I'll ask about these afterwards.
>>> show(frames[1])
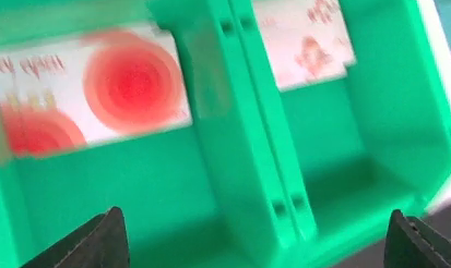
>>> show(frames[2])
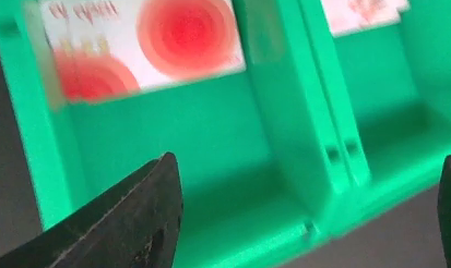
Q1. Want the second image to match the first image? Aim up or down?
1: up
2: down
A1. 1

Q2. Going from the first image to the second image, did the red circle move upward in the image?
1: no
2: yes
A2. 2

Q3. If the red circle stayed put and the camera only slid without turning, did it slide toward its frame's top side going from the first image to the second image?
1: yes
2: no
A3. 2

